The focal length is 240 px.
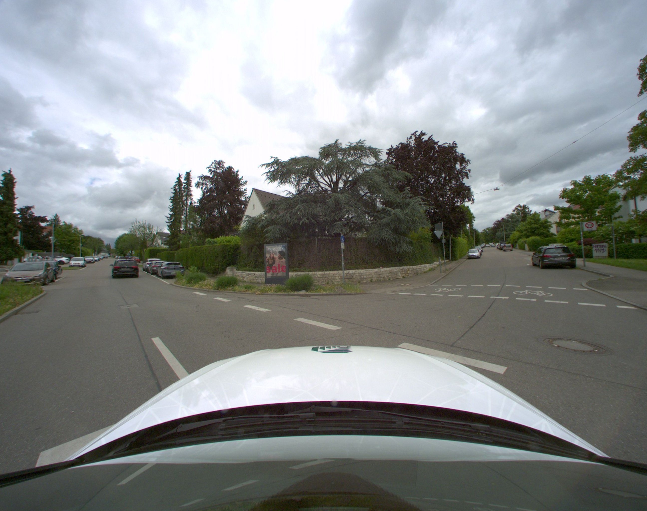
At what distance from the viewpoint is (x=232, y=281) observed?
43.6 ft

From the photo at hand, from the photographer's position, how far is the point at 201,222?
45354mm

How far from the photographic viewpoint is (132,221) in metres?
39.9

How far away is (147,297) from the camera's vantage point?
1087 cm

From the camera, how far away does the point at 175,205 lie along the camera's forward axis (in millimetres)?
45533

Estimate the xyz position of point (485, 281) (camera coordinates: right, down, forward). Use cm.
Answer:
(832, 143, 1282)

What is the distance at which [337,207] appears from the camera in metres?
15.3

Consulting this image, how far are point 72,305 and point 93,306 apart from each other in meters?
1.17

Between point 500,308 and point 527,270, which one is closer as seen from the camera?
point 500,308

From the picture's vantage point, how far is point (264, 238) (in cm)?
1783

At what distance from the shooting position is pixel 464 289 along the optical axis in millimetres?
10652

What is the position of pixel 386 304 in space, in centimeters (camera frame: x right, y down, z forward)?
(193, 163, 797)

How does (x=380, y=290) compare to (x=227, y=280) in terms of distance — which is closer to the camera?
(x=380, y=290)

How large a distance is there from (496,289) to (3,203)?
178ft

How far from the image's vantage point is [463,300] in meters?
8.01

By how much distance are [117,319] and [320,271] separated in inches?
431

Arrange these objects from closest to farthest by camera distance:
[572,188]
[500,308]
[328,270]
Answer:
[500,308], [328,270], [572,188]

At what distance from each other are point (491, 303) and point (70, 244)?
308 feet

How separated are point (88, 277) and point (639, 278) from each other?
37.1 m

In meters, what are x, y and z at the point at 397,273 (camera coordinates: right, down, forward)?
(4.97, 1.38, 17.26)

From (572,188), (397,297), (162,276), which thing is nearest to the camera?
(397,297)

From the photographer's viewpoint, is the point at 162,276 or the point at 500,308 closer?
the point at 500,308

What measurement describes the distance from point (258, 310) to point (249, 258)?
40.6 ft
